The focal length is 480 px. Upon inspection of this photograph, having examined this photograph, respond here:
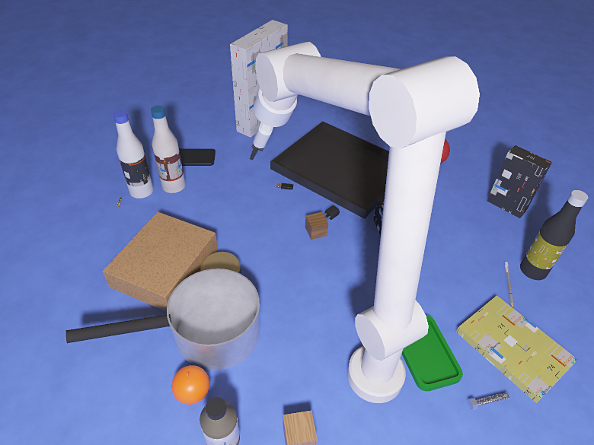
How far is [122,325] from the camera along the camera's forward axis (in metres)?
0.83

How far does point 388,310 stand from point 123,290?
1.906ft

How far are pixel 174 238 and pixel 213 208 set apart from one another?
0.18 m

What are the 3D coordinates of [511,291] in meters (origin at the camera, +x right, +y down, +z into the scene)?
(0.463, 0.150, 1.033)

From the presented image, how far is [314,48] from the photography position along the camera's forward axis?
77.0cm

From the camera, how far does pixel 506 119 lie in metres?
1.50

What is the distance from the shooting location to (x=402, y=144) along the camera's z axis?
19.91 inches

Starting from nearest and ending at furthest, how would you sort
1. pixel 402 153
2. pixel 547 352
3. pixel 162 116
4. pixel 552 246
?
pixel 402 153
pixel 547 352
pixel 552 246
pixel 162 116

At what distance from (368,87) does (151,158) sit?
0.91m

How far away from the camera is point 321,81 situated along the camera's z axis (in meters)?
0.64

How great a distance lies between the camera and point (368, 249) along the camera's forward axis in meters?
1.11

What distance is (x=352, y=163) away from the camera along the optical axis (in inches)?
52.28

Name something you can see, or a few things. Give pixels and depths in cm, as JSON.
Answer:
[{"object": "pencil", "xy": [509, 284], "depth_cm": 104.8}, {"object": "tray", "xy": [336, 167], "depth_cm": 131.2}, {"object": "bottle", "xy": [132, 158], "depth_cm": 112.2}, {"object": "box", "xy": [518, 181], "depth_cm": 114.5}]

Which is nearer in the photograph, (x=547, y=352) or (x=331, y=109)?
(x=547, y=352)

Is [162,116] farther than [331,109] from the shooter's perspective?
No

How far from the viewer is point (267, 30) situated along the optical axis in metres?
1.28

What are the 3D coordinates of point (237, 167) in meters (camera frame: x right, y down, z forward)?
(-0.163, -0.150, 1.306)

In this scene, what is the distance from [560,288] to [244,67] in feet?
3.03
